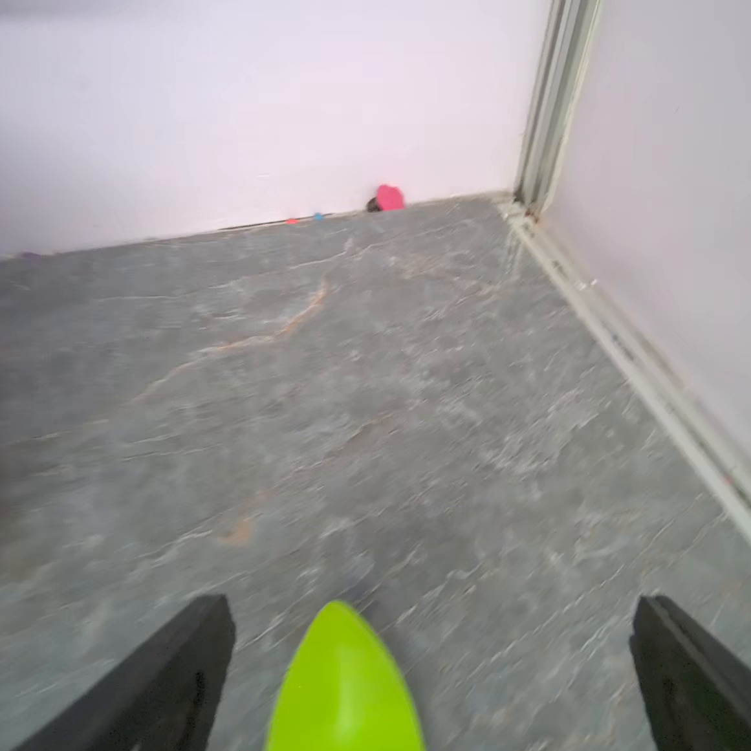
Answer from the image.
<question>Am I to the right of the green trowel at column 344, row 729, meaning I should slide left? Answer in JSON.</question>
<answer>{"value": true}</answer>
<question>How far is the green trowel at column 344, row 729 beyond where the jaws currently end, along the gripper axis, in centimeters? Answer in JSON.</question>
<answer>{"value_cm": 5.1}</answer>
